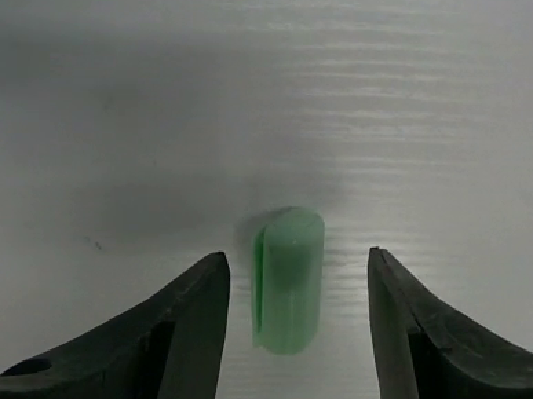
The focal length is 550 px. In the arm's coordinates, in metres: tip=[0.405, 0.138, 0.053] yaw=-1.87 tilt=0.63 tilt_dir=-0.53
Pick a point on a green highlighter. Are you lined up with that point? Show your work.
Green highlighter: pixel (288, 256)
Spot straight below the gripper: (292, 248)
Offset right in the picture ≈ -0.001 m
Offset up in the picture ≈ -0.003 m
Picture right, in the arm's axes = (cos(yaw), sin(yaw)) = (cos(-1.87), sin(-1.87)) = (-0.295, -0.956)
Picture up, in the arm's axes = (-sin(yaw), cos(yaw)) = (0.956, -0.295)
Move = offset right × picture right + offset up × picture up = -0.001 × (-0.295, -0.956) + (-0.003) × (0.956, -0.295) = (-0.003, 0.002) m
Goal = tip + move = (0.405, 0.138) + (-0.003, 0.002) = (0.402, 0.140) m
Distance to move = √((-0.003)² + 0.002²) = 0.004 m
Lined up (within 0.02 m)? 0.004 < 0.02, so yes
